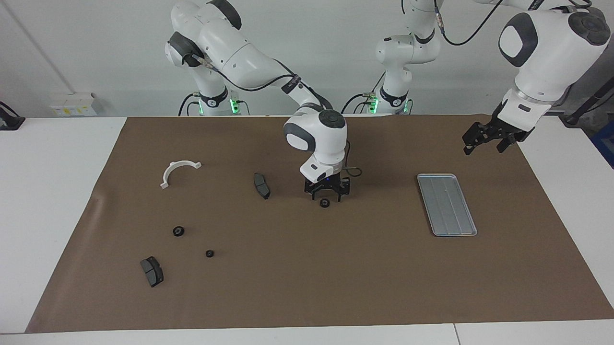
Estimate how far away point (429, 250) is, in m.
0.905
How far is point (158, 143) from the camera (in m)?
1.138
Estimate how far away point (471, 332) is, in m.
0.779
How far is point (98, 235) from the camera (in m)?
0.910
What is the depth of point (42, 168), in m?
1.054
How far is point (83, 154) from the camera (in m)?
1.097
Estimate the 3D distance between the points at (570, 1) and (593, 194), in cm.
78.2
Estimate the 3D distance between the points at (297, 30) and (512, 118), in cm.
130.0
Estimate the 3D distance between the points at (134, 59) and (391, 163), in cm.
155.3
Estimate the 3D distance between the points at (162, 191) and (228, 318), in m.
0.490
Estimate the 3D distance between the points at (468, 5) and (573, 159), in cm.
92.9
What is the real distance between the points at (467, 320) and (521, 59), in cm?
65.9
